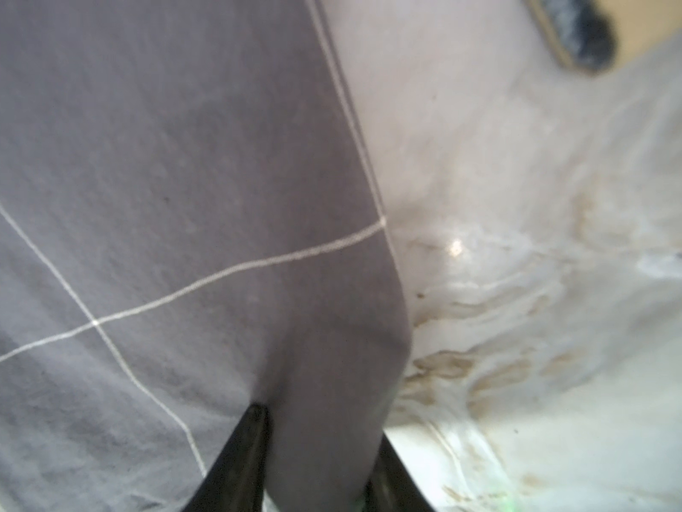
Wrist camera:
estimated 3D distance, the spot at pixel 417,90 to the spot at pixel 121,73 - 6 cm
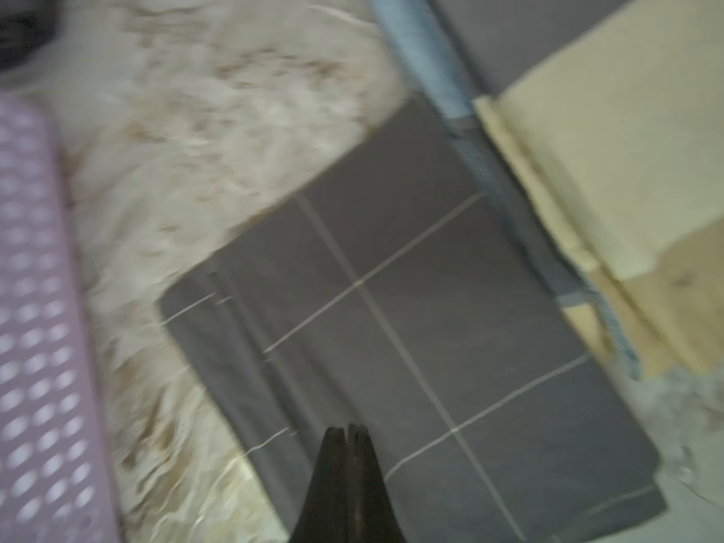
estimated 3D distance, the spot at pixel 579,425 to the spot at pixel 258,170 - 24 cm
